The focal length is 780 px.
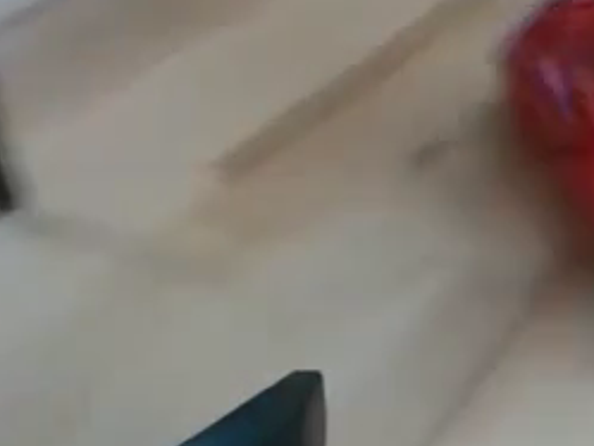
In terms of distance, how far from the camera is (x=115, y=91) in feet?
0.966

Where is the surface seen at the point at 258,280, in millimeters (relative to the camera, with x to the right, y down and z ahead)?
(-12, 19, 262)

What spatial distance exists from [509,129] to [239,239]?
11.9 cm

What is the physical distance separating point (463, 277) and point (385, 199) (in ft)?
0.135

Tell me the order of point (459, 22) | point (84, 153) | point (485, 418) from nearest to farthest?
point (485, 418), point (84, 153), point (459, 22)

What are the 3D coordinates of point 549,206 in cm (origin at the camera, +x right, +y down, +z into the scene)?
(9.8, -0.7, 28.9)

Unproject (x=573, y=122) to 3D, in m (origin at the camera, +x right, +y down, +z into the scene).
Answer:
(0.097, -0.035, 0.262)

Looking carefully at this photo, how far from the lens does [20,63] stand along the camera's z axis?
0.297m

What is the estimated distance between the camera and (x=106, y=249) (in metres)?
0.263

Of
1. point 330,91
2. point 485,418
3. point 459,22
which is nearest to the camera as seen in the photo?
point 485,418

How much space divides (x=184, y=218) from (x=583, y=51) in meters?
0.148

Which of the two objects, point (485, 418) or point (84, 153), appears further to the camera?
point (84, 153)

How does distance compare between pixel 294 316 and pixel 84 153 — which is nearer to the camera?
pixel 294 316

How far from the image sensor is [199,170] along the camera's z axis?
28.1 centimetres

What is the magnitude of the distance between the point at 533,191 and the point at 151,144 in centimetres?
14.2

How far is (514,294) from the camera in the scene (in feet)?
0.882

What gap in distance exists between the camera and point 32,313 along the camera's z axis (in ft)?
0.820

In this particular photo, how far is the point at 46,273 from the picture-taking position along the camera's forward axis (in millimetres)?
257

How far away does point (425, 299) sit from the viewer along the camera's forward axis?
10.41 inches

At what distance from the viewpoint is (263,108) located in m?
0.298

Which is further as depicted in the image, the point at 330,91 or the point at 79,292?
the point at 330,91

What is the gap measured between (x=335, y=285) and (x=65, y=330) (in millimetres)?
85

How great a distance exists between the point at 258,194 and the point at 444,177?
0.070 metres
